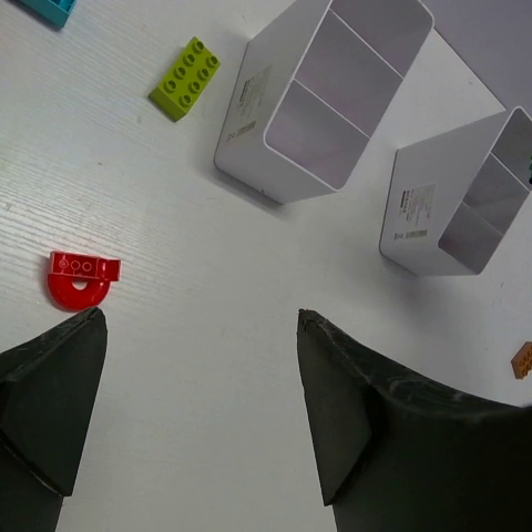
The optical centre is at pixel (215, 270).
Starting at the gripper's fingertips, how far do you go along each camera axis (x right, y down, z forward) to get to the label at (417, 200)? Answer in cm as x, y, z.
(23.1, -9.5, 33.5)
